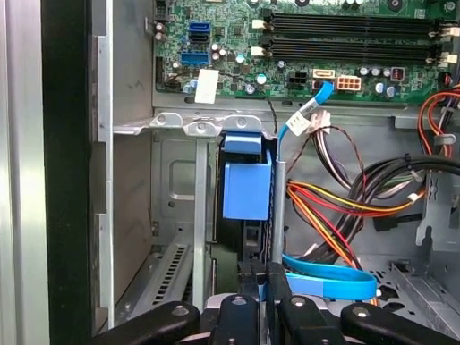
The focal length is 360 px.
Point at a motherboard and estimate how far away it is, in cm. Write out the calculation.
Pixel: (287, 8)
Edges: (155, 13), (455, 13)
Size in the image = 455 - 155 = 300 px
True size ~ 24.0 cm
Distance = focal length * true size / size in the image = 360 * 24.0 / 300 = 28.8 cm
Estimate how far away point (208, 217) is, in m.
0.170
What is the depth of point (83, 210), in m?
0.148
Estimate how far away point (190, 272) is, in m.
0.261
